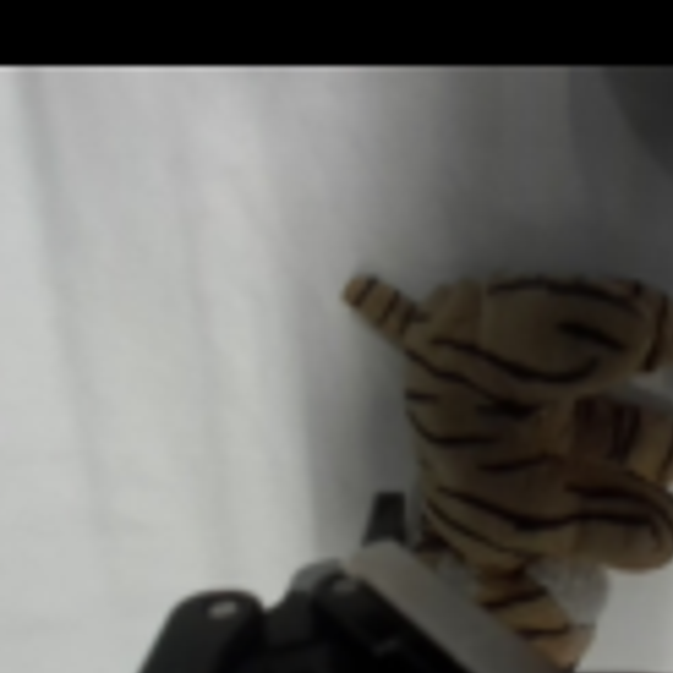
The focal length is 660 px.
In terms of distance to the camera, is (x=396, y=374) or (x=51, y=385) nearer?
(x=396, y=374)

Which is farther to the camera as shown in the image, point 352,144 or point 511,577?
point 352,144

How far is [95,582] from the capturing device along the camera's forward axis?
10.37 inches

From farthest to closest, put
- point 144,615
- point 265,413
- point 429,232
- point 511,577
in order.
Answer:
1. point 144,615
2. point 265,413
3. point 429,232
4. point 511,577

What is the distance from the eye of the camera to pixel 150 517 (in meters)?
0.255

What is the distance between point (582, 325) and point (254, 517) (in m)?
0.146

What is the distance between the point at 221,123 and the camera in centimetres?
22.7

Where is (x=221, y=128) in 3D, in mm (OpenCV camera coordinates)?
(-34, -64, 227)

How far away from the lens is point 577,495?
164 mm

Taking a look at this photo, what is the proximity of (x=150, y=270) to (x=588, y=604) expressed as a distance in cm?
17.9

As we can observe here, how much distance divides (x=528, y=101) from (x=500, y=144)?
0.049 ft

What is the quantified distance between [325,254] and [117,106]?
77mm

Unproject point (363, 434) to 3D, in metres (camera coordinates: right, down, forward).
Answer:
(0.010, 0.035, 0.235)

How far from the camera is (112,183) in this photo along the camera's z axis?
0.776 feet

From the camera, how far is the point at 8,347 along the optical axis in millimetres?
253

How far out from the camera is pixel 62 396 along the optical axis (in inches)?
9.93

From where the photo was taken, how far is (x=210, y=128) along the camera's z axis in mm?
228

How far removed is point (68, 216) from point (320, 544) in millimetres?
140

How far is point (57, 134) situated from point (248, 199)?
6.2 cm

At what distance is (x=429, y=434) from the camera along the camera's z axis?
179 mm

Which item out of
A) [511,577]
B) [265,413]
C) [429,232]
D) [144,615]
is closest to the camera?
[511,577]

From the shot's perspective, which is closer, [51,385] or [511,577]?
[511,577]

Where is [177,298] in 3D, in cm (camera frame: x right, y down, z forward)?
(-5.2, -1.2, 23.9)
